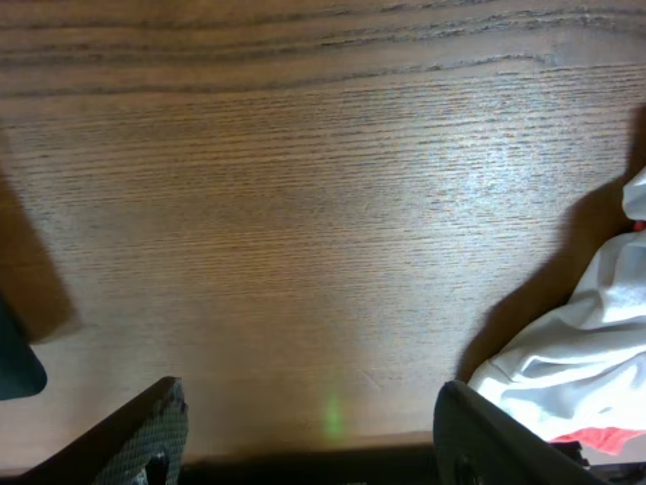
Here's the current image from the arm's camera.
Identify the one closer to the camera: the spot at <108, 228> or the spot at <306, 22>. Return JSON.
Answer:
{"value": "spot at <306, 22>"}
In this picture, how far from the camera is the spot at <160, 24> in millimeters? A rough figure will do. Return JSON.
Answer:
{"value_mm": 128}
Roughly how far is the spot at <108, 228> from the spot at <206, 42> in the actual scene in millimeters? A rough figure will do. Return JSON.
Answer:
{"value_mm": 91}
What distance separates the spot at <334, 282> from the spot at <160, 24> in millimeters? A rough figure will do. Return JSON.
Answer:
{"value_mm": 130}
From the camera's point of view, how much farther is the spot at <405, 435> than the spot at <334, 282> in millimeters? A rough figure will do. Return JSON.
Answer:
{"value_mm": 126}
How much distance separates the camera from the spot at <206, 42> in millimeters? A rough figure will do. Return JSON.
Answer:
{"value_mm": 133}
